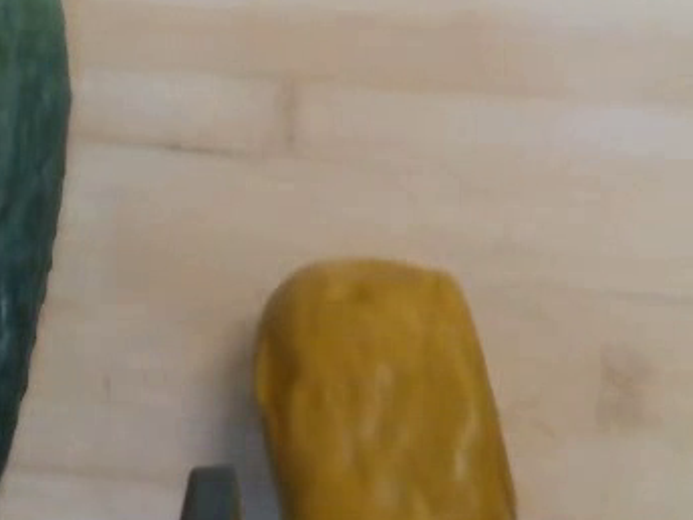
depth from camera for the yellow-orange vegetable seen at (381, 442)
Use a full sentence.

From where the picture was taken, the yellow-orange vegetable seen at (381, 442) is about 275 millimetres away.

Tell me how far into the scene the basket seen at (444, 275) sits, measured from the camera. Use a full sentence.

This photo doesn't show any basket.

